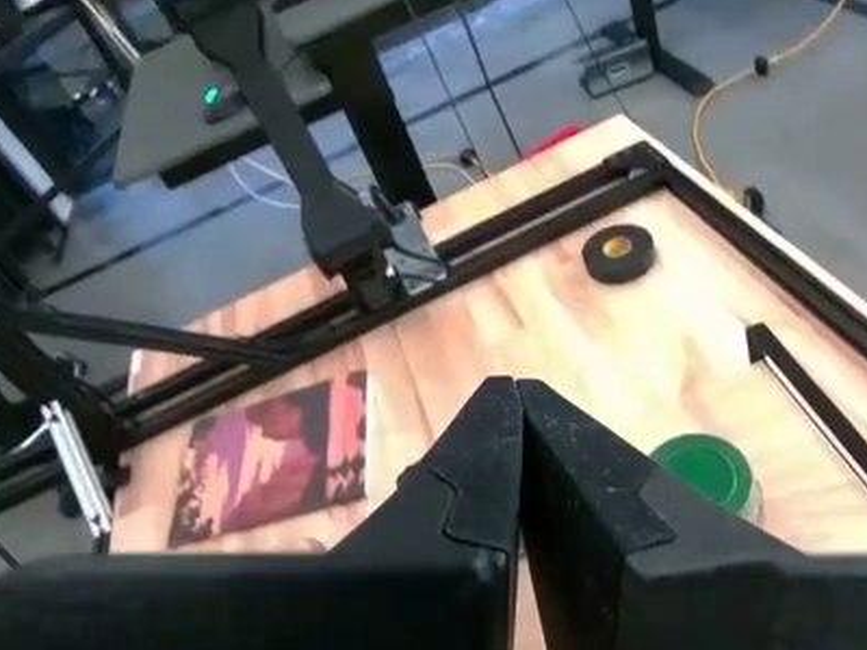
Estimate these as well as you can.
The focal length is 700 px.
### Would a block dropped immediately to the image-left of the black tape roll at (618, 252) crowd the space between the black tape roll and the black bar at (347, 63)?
yes

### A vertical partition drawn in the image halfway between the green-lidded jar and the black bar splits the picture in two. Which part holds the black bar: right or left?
left

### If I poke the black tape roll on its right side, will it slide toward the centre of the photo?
yes

